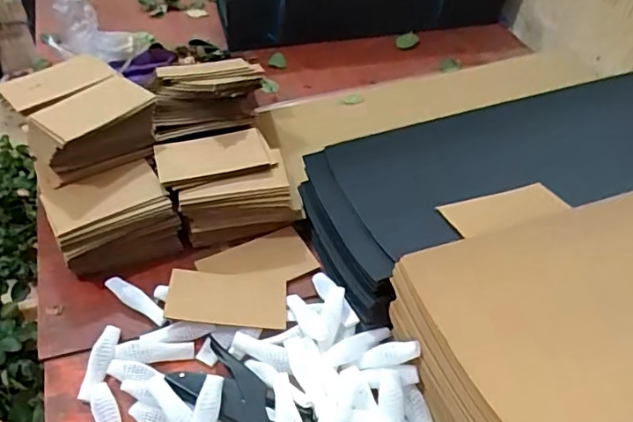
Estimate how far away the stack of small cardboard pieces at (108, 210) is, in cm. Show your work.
Endpoints: (46, 217), (179, 217)
True size ≈ 17.1 cm
Apparent size = 179 - 46 = 133 px
Focal length ≈ 530 px
Distance from the camera = focal length × true size / apparent size = 530 × 17.1 / 133 = 68.1 cm
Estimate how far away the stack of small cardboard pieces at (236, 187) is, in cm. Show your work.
Endpoints: (165, 188), (280, 152)
True size ≈ 15.9 cm
Apparent size = √((280 - 165)² + (188 - 152)²) = 121 px
Distance from the camera = focal length × true size / apparent size = 530 × 15.9 / 121 = 69.6 cm
